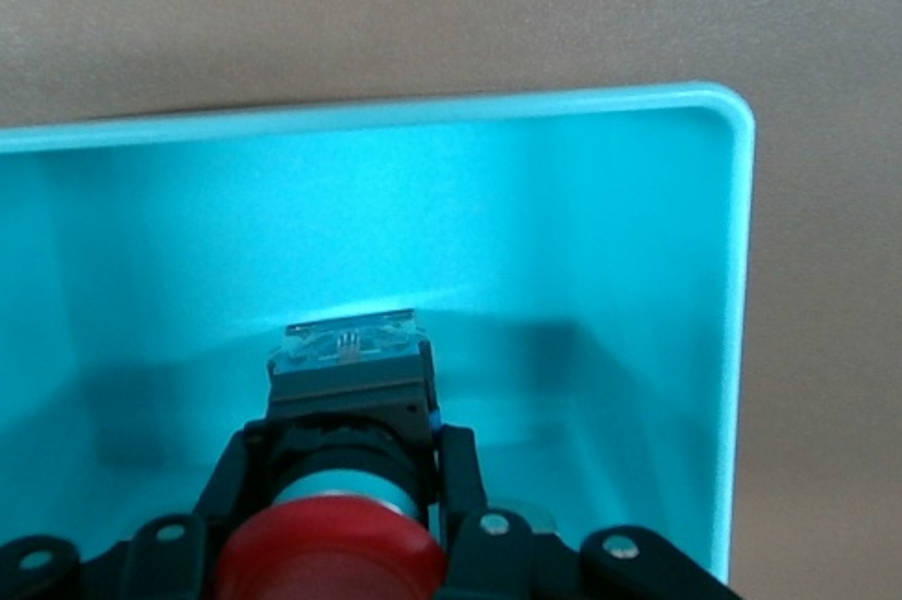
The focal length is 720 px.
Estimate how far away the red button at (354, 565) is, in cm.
11.2
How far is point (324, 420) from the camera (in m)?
0.141
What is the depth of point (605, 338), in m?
0.168
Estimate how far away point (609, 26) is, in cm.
16.8
